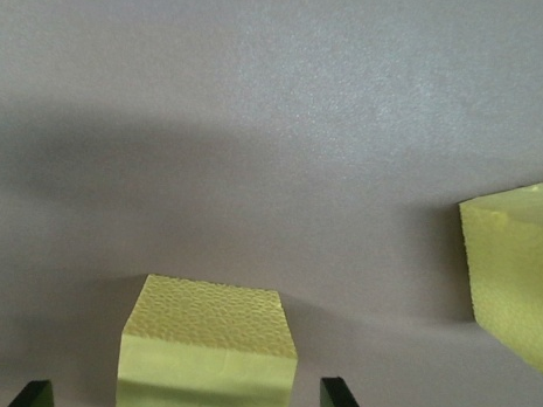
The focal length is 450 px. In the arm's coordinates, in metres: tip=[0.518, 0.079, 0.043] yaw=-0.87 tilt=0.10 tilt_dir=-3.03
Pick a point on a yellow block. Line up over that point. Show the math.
Yellow block: at (208, 358)
Spot straight below the gripper: (187, 384)
Offset right in the picture: about 0.009 m
Offset up in the picture: about 0.015 m
Picture right, in the arm's axes = (cos(yaw), sin(yaw)) = (cos(-0.87), sin(-0.87)) = (0.645, -0.764)
Picture up, in the arm's axes = (-sin(yaw), cos(yaw)) = (0.764, 0.645)
Move = offset right * picture right + offset up * picture up = 0.009 * (0.645, -0.764) + 0.015 * (0.764, 0.645) = (0.017, 0.003) m
Target = tip + move = (0.518, 0.079) + (0.017, 0.003) = (0.535, 0.082) m
Distance to move = sqrt(0.017^2 + 0.003^2) = 0.017 m
Lined up already (within 0.02 m)? 0.017 < 0.02, so yes
